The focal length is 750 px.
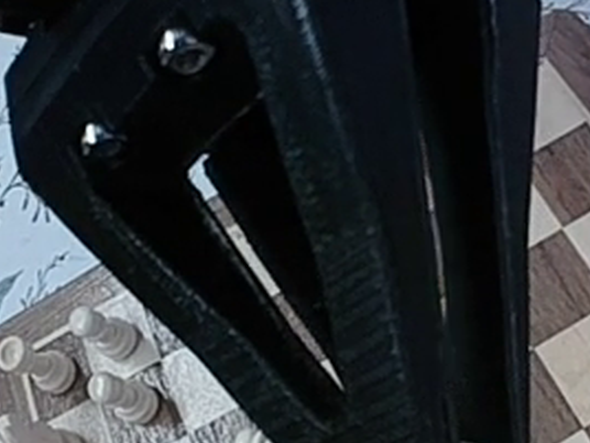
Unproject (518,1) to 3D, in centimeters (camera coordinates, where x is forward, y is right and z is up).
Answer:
(10.3, 3.2, 3.2)

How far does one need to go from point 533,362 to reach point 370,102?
17.0 centimetres

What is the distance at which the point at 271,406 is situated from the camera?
96 mm

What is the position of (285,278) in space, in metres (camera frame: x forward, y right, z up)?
(0.120, -0.002, -0.009)

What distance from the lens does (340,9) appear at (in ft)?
0.26

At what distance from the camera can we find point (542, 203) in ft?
0.81

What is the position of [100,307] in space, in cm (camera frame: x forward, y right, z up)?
(29.1, -7.8, -3.4)

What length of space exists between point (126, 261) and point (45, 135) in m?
0.02

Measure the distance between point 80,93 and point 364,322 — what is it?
0.05 m

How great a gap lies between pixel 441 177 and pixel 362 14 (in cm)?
2.9

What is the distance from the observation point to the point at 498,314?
9.4 centimetres

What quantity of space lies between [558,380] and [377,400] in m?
0.16

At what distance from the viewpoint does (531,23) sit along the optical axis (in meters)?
0.10

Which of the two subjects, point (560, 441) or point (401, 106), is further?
point (560, 441)

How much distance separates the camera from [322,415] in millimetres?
93

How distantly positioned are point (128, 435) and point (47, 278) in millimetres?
105

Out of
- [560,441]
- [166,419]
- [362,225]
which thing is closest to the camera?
[362,225]

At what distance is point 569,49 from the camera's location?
26.7 centimetres

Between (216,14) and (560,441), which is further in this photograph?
(560,441)

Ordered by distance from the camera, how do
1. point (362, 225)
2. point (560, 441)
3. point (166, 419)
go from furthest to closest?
point (166, 419), point (560, 441), point (362, 225)

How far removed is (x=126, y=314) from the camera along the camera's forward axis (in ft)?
0.94

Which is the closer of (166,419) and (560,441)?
(560,441)

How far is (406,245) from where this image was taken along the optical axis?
0.267 ft
